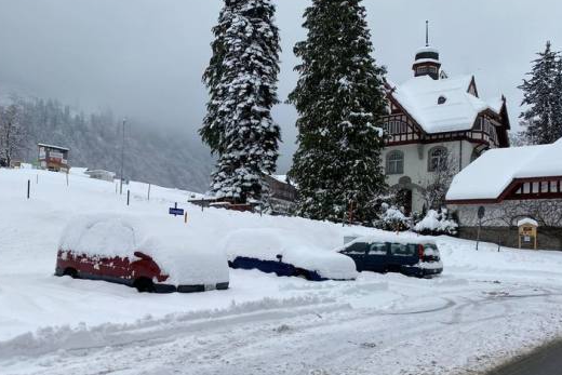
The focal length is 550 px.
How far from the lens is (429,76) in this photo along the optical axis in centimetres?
6302

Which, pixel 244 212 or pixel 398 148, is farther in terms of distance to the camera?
pixel 398 148

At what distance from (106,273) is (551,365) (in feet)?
27.7

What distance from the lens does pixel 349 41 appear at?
3434 centimetres

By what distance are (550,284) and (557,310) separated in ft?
28.6

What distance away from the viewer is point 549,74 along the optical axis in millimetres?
56198

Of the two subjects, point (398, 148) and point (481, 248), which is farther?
point (398, 148)

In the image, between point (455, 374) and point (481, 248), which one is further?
point (481, 248)

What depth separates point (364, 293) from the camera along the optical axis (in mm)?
13936

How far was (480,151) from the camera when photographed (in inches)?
2114

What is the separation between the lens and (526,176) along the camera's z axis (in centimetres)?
3923

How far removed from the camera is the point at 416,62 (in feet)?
215

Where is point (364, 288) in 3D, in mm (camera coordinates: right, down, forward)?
(2144, 2585, 14394)

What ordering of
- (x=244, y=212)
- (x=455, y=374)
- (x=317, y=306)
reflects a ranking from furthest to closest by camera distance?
(x=244, y=212), (x=317, y=306), (x=455, y=374)

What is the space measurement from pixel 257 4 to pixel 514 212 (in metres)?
22.8

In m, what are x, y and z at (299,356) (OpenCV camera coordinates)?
(0.24, 2.16, 7.13)

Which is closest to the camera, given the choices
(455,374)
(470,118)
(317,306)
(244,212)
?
(455,374)

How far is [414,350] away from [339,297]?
5234 millimetres

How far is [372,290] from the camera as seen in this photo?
14.5 m

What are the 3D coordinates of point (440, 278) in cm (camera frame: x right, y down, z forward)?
(568, 325, 2019)

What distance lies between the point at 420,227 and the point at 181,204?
747 inches

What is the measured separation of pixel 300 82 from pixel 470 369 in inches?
1195

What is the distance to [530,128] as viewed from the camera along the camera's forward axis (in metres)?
57.1
